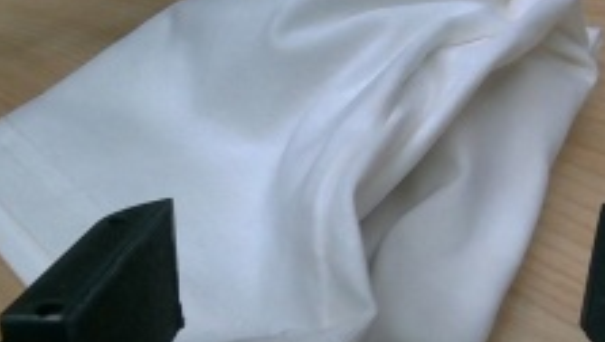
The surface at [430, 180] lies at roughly 15.4 centimeters from the camera.
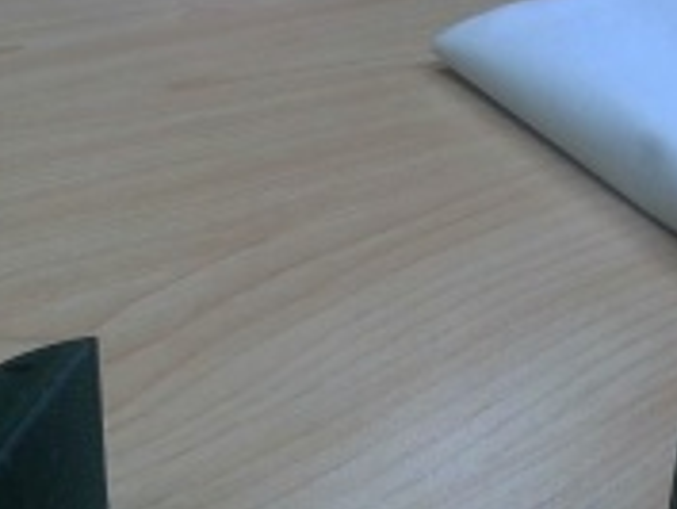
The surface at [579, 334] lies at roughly 19.5 centimeters from the camera.
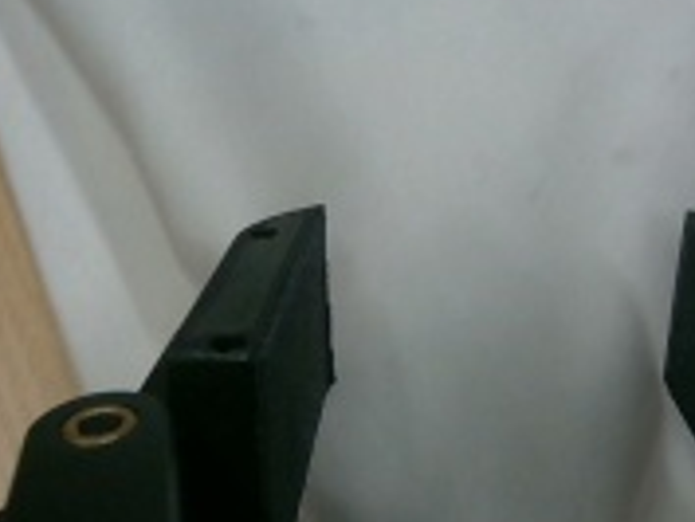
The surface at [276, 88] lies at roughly 13.2 centimeters from the camera.
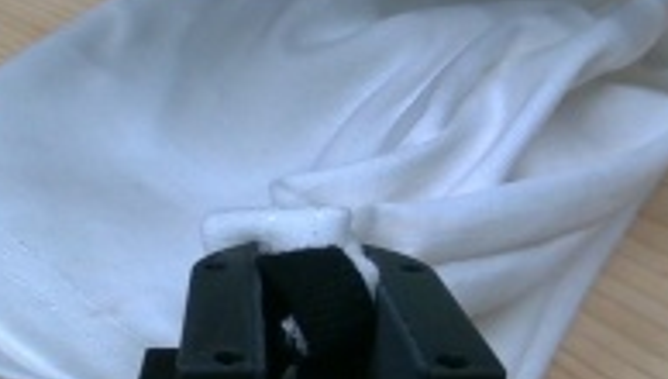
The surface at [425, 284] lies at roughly 9.3 centimeters from the camera.
